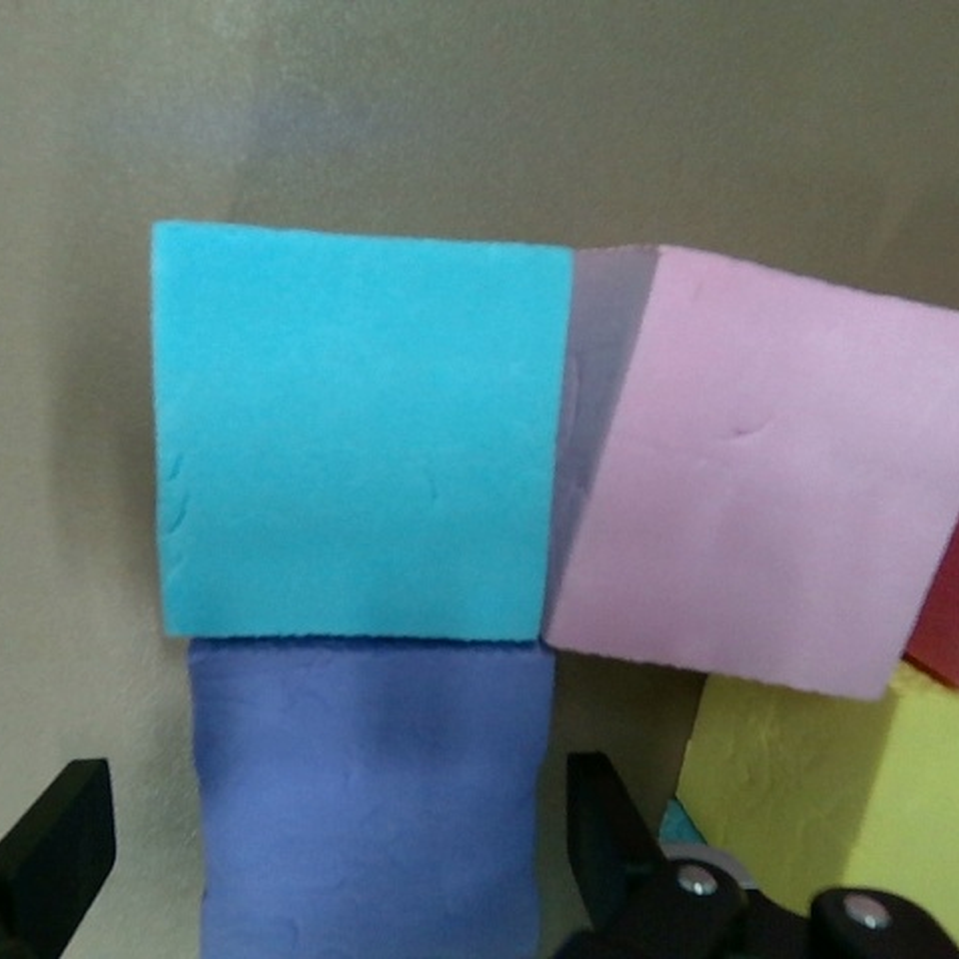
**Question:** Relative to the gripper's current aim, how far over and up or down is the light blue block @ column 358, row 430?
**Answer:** 0.6 centimeters to the right / 7.3 centimeters up

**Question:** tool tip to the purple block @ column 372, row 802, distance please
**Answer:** 4.6 centimeters

